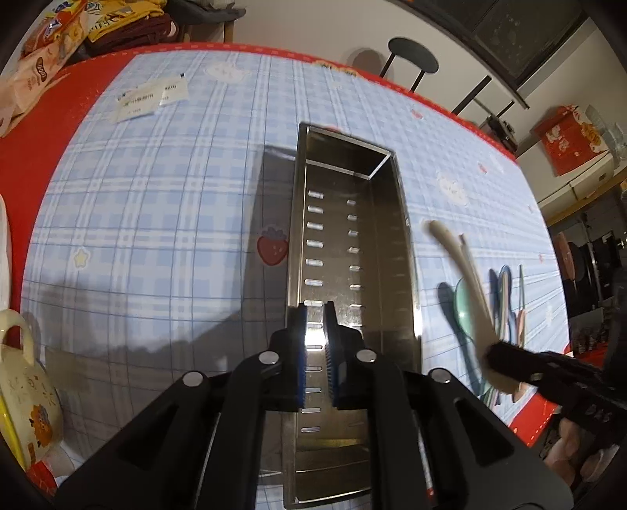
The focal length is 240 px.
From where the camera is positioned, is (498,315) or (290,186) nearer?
(290,186)

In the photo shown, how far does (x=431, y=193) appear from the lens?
277 mm

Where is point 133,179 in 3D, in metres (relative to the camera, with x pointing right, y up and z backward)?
(-0.153, 0.061, -0.157)

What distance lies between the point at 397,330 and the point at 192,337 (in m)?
0.146

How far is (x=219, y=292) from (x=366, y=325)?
0.114 m

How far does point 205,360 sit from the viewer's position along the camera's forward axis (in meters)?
0.136

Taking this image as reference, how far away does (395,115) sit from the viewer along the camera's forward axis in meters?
0.324

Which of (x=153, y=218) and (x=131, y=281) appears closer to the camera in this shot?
(x=131, y=281)

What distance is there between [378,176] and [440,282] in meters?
0.127

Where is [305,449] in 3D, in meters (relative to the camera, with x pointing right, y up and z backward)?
(-0.006, -0.143, -0.131)

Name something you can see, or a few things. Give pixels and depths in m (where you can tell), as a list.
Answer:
- cream mug (24, 396)
- long perforated steel tray (353, 251): 0.206 m
- black stool (412, 59): 0.720 m

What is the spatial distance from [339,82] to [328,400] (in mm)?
405

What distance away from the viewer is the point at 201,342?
0.458ft

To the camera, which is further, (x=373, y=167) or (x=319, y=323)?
(x=373, y=167)

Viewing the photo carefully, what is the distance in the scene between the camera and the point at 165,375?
0.401ft

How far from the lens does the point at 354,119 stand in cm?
27.8

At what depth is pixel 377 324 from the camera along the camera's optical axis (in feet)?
0.609

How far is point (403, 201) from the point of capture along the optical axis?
19.0cm
